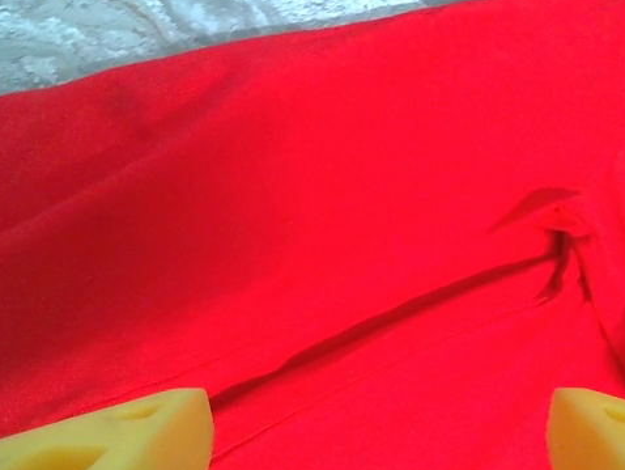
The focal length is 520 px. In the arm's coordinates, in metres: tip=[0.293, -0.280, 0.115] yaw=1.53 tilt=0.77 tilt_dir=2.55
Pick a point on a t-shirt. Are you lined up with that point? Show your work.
T-shirt: at (339, 170)
Going straight down, the gripper lands at: (259, 374)
Offset right in the picture: about 0.026 m
Offset up in the picture: about 0.073 m
Picture right, in the arm's axes = (cos(yaw), sin(yaw)) = (cos(1.53), sin(1.53)) = (0.041, 0.999)
Picture up, in the arm's axes = (-sin(yaw), cos(yaw)) = (-0.999, 0.041)
Move = offset right * picture right + offset up * picture up = 0.026 * (0.041, 0.999) + 0.073 * (-0.999, 0.041) = (-0.072, 0.029) m
Target = tip + move = (0.293, -0.280) + (-0.072, 0.029) = (0.221, -0.251) m
Distance to move = sqrt((-0.072)^2 + 0.029^2) = 0.078 m
Lined up (within 0.02 m)? 0.078 >= 0.02, so no
